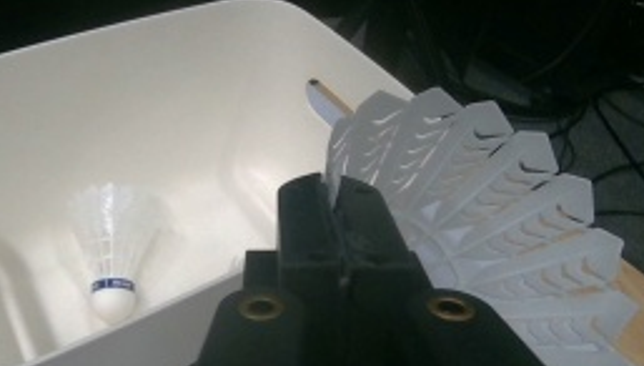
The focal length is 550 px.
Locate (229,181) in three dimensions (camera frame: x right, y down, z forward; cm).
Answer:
(-7.4, -0.1, 42.6)

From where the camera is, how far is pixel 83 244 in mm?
329

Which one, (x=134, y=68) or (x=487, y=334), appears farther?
(x=134, y=68)

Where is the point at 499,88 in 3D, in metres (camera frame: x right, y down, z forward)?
(0.521, -0.278, 1.675)

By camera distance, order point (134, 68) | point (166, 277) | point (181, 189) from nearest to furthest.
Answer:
point (134, 68), point (166, 277), point (181, 189)

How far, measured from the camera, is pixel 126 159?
36.7 centimetres

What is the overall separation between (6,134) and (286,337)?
29.9cm

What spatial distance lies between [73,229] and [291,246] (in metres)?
0.29

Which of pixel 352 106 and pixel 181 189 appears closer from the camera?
pixel 352 106

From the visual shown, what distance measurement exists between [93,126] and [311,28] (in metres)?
0.15

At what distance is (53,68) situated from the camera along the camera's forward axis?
0.30m

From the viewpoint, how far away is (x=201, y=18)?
0.34 m

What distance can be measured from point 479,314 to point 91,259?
304 millimetres

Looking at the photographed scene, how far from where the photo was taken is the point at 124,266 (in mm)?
329

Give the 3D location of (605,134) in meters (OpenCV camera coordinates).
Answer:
(0.800, -0.138, 1.632)

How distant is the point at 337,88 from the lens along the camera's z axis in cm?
34.1

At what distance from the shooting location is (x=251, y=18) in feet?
1.16

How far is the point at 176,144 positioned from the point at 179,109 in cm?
2.9

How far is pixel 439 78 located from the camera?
1.56 m

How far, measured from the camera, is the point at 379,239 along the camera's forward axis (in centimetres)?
8.9

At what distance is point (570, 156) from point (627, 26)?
1.272ft

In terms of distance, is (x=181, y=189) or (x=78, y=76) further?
(x=181, y=189)

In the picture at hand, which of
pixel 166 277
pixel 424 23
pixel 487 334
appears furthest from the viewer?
pixel 424 23
